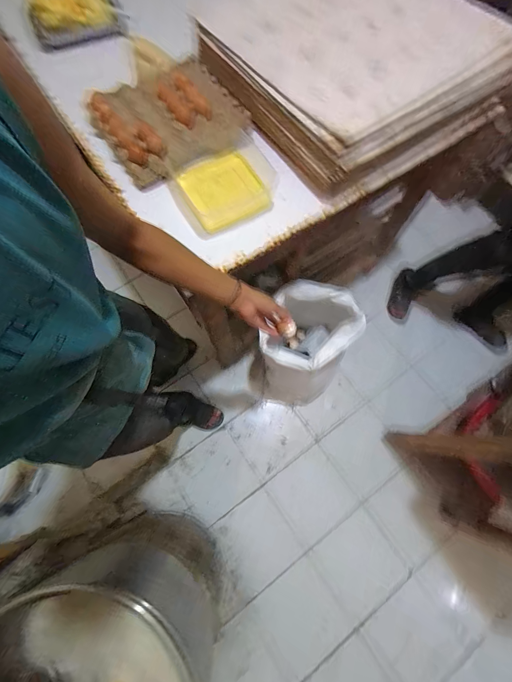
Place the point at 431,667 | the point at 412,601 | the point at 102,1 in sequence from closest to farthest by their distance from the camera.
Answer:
the point at 102,1, the point at 431,667, the point at 412,601

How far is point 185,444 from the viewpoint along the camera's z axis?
1.238 meters

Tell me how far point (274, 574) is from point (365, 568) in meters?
0.391

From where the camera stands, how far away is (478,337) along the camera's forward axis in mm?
1246

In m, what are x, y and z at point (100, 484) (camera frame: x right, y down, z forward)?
(-0.654, 0.605, 1.172)

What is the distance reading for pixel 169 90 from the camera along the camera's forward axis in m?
0.696

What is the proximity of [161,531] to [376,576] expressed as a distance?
873 mm

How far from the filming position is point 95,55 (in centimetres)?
82.4

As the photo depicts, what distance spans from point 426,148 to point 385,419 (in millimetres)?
1030

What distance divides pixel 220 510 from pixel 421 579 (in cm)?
92.0

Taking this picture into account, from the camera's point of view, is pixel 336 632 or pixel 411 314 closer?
pixel 336 632

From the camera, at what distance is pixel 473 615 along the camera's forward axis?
1.092m

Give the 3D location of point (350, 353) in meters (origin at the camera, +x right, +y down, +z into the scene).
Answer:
(0.488, 0.067, 1.443)

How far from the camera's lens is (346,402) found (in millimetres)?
1345

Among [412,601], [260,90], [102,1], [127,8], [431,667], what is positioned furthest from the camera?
[127,8]

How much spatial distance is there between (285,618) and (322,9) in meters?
1.995

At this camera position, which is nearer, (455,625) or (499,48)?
(499,48)

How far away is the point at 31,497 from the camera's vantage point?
1103 millimetres

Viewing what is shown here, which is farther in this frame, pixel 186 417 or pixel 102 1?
pixel 186 417

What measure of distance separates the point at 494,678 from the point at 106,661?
1.439m

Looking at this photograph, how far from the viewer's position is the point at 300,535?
1.120m

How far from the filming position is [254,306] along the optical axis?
539 millimetres

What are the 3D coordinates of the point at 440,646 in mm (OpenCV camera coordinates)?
(680, 1128, 1026)
